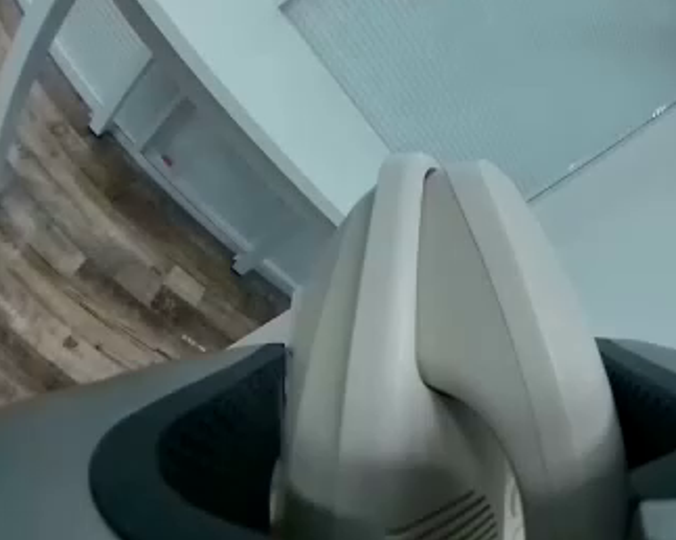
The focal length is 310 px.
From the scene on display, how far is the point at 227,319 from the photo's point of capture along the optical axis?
1.226m

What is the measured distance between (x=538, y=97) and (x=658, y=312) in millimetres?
841

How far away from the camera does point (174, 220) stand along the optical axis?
1237 millimetres

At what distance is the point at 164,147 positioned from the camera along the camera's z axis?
3.755ft

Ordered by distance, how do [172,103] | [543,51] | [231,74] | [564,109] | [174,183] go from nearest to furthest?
[231,74] < [543,51] < [564,109] < [172,103] < [174,183]

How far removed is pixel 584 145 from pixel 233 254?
1507 mm

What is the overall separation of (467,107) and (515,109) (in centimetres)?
17.8

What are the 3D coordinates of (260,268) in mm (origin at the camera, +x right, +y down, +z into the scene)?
(-335, 0, 1447)

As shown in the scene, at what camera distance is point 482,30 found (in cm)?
71.1

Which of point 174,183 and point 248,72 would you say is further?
point 174,183

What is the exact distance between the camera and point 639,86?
67.3 centimetres

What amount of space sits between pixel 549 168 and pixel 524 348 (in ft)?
4.093

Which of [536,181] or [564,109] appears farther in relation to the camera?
[536,181]

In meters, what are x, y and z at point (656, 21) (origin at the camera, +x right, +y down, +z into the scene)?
(1.066, -0.847, 0.496)

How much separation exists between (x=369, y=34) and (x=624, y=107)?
1.008 metres

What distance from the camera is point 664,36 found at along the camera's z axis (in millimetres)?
516

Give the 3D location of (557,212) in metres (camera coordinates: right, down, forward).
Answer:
(0.814, -0.189, 0.979)

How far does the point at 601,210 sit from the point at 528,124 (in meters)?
0.433

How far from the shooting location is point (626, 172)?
812 mm

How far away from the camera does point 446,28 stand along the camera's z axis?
73.3cm

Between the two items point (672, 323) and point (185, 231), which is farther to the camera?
point (185, 231)

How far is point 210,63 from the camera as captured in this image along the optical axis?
0.386 metres

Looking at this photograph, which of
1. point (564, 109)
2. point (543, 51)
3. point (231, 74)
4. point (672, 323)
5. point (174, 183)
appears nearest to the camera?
point (231, 74)
